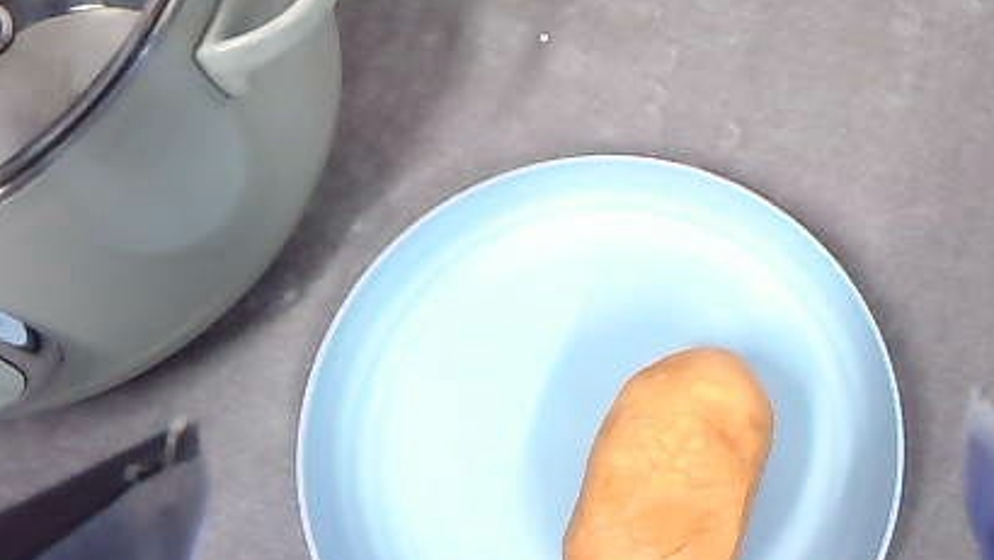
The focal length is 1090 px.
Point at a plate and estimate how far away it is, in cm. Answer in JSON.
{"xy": [454, 389], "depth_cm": 38.8}
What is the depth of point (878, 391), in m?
0.363
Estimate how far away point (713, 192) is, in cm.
39.1
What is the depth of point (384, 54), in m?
0.459
